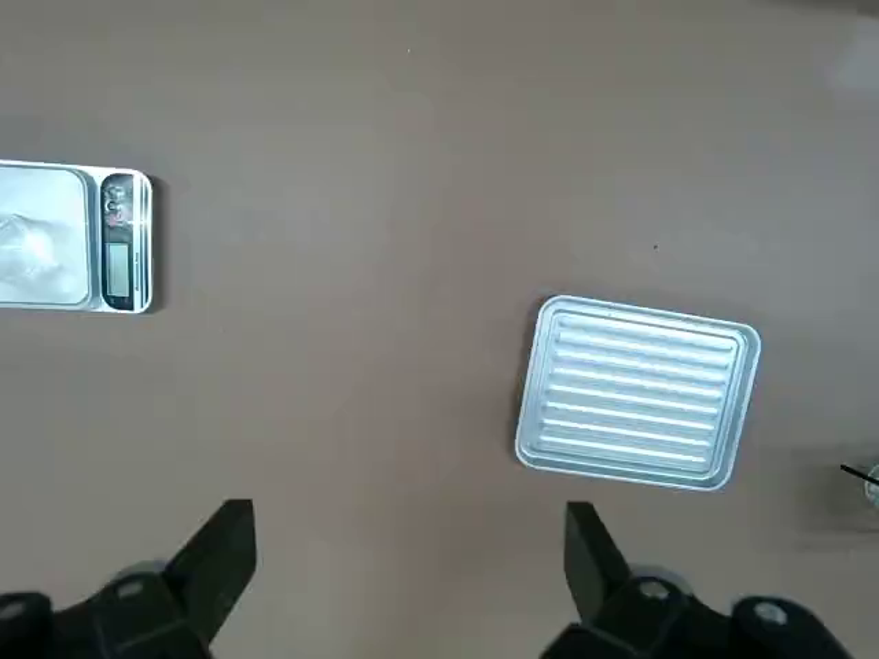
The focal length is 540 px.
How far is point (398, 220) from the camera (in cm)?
57.5
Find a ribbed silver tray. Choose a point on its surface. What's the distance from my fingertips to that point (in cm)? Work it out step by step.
Where the fingertips would meet: pixel (413, 510), depth: about 15.6 cm
Ribbed silver tray: pixel (639, 391), depth: about 60.7 cm
Forward = object depth - fingertip depth = 60.7 - 15.6 = 45.1 cm
Right of the fingertips: about 23.4 cm
Down from the fingertips: about 1.2 cm
Total distance = sqrt(forward^2 + right^2 + down^2) = sqrt(45.1^2 + 23.4^2 + 1.2^2) = 50.8 cm
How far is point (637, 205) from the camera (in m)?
0.58
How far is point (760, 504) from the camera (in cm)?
63.4
